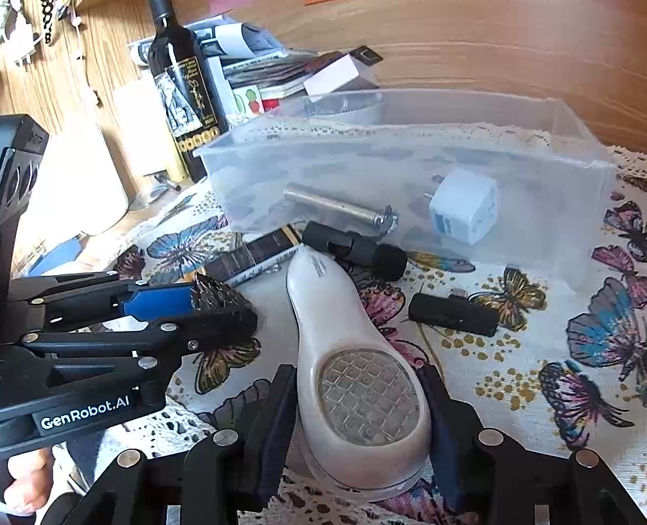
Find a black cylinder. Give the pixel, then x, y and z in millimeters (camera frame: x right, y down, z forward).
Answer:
[357,250], at (18, -7, 177)

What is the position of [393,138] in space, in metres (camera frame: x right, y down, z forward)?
(0.033, -0.061, 0.152)

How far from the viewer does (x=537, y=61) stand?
0.285 metres

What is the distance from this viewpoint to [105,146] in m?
0.359

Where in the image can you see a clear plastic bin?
(553, 152)

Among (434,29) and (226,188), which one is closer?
(226,188)

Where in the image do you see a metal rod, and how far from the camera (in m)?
(338, 203), 0.196 m

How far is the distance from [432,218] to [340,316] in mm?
83

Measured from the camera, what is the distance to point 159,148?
435 mm

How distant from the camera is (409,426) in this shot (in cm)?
8.2

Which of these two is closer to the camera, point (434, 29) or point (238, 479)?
point (238, 479)

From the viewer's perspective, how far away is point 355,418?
0.281 ft

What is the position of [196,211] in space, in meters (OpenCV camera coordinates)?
(-0.126, -0.052, 0.310)

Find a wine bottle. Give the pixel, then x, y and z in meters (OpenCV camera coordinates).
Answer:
(183,88), at (-0.168, -0.207, 0.329)

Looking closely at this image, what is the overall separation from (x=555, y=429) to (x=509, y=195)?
4.25 inches

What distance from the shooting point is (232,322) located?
150 millimetres

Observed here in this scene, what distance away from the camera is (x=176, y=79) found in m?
0.320

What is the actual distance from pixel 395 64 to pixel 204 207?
1.000ft

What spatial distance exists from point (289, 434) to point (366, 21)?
1.533ft

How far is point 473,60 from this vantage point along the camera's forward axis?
0.328 meters

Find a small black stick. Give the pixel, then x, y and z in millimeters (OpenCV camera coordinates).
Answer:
[452,310], at (61, 22, 148)

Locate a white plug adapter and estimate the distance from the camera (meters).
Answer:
(464,206), 0.157 meters

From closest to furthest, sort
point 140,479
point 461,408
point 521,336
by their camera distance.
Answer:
point 140,479 < point 461,408 < point 521,336
